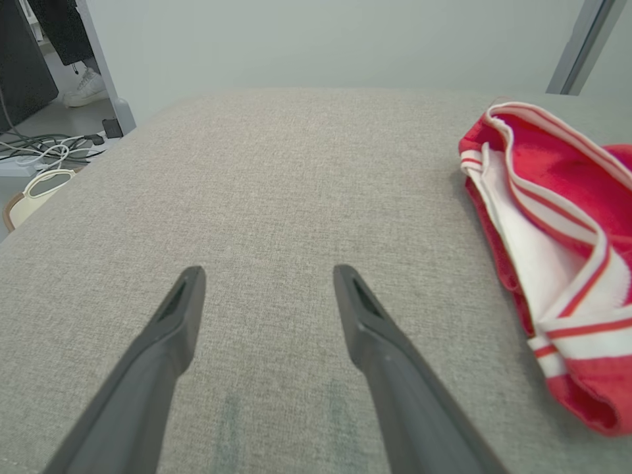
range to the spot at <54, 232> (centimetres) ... 22.3
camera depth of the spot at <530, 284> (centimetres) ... 15.8
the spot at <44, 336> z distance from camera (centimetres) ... 16.1
